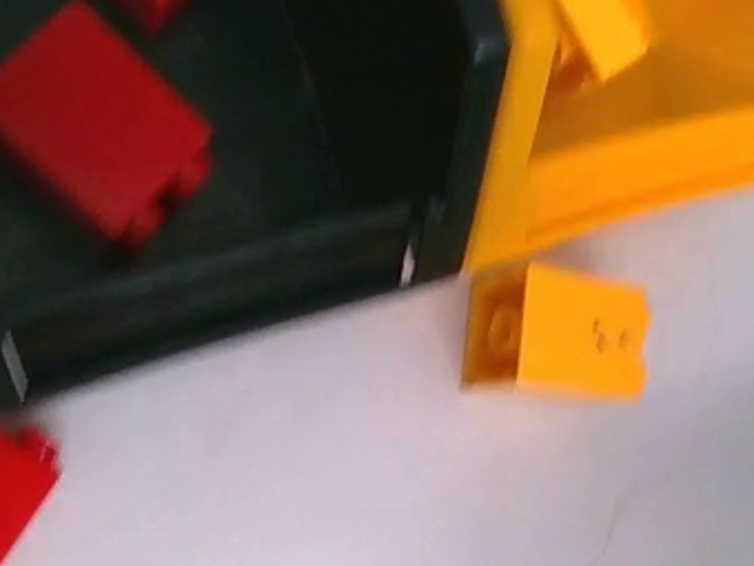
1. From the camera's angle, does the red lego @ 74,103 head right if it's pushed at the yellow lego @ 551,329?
yes
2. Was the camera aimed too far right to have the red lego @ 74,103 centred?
yes
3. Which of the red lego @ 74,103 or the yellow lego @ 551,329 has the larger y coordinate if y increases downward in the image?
the yellow lego
